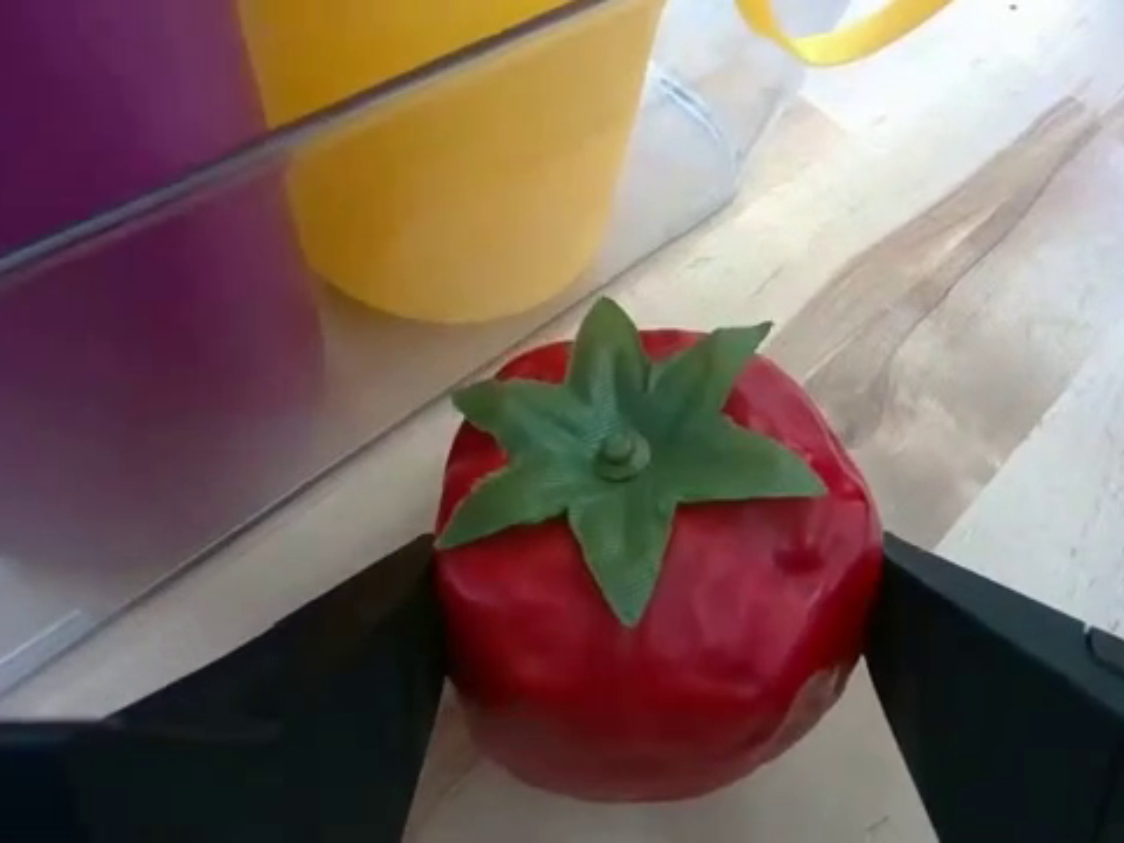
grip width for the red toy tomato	5 centimetres
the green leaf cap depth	9 centimetres
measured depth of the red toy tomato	8 centimetres
